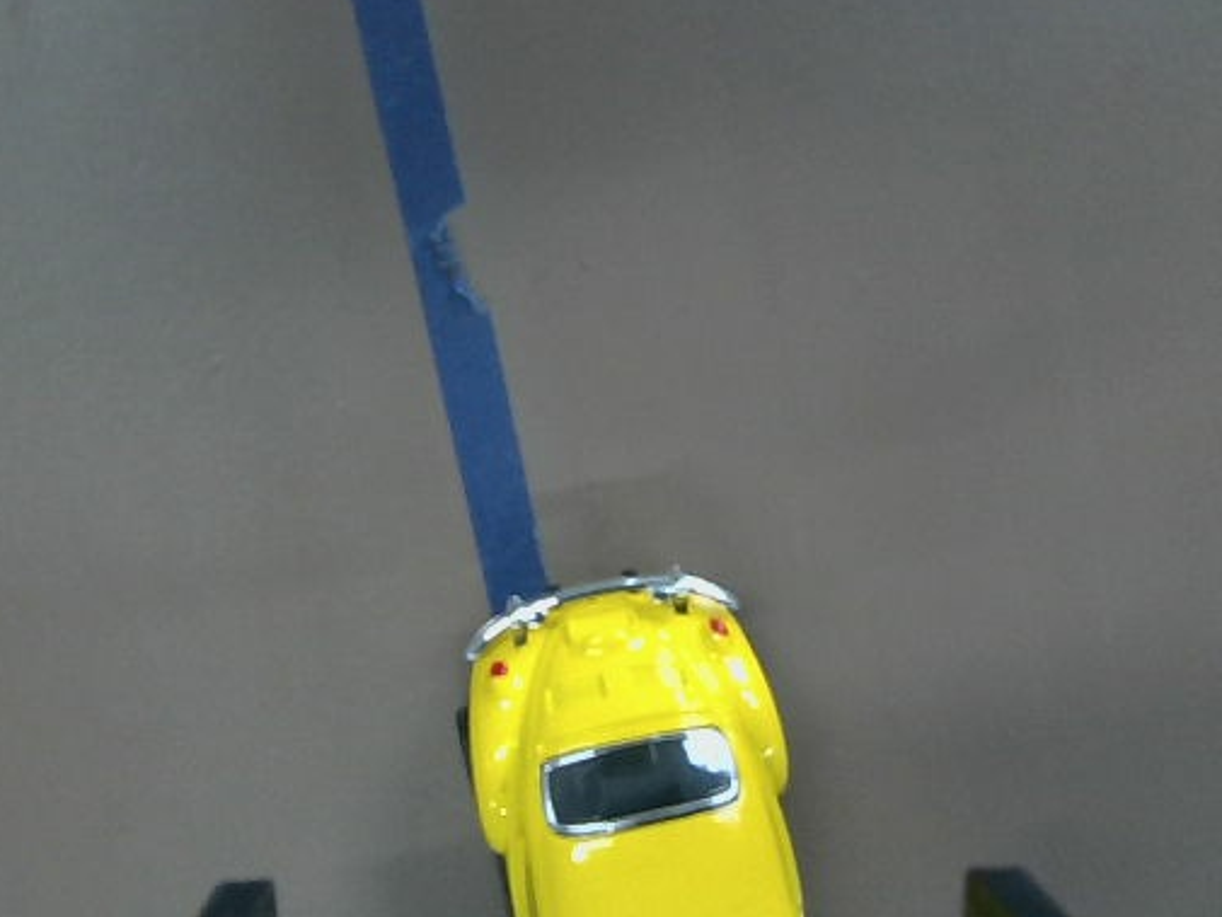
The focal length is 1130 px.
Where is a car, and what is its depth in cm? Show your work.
Pixel: (625, 729)
Endpoints: (501, 859), (783, 815)
Size in the image = sqrt((783 - 501)^2 + (859 - 815)^2) = 285 px
True size: about 4.1 cm
Depth = focal length * true size / size in the image = 1130 * 4.1 / 285 = 16.3 cm
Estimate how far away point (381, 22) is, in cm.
16.9
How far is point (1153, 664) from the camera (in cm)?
18.6
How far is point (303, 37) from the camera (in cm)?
16.9
